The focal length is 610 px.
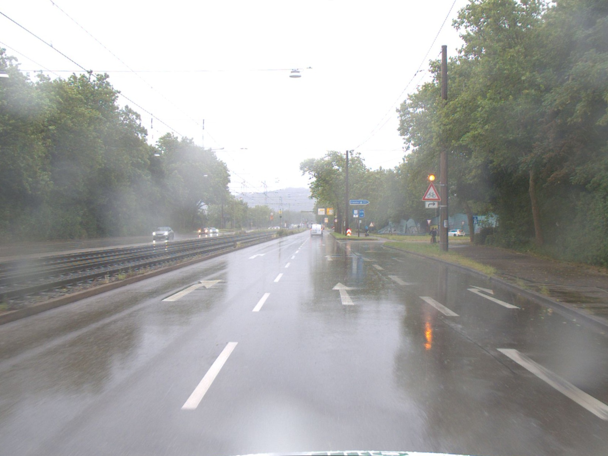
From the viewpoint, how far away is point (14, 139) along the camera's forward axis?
49700mm

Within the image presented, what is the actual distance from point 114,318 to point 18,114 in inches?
1768

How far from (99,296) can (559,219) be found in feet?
75.6

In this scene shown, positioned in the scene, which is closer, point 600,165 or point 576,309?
point 576,309

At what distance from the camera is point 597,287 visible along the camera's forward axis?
49.9 feet

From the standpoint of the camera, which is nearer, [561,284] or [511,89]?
[561,284]

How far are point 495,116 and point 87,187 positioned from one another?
52.2m

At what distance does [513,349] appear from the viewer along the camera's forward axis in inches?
314

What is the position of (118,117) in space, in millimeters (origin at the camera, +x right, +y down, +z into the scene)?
(-22518, -12821, 75458)

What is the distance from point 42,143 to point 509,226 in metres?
38.3

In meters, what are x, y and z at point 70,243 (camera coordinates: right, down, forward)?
(-21.20, 1.37, 56.67)

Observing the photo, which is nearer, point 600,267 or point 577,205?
point 600,267

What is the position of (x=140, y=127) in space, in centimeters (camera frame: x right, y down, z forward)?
(-1911, -1127, 7262)

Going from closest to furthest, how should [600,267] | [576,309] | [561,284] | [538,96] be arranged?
[576,309]
[561,284]
[600,267]
[538,96]

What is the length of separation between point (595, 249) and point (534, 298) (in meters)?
9.28

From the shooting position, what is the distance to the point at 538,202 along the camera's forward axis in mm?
33253

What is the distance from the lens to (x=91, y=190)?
2759 inches

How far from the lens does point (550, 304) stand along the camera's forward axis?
1292 cm

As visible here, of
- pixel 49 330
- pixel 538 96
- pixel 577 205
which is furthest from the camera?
pixel 538 96

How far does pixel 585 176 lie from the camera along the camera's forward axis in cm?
2239

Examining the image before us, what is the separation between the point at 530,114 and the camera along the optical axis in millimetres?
27213

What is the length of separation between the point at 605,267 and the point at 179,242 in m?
36.7

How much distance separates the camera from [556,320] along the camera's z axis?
35.1ft
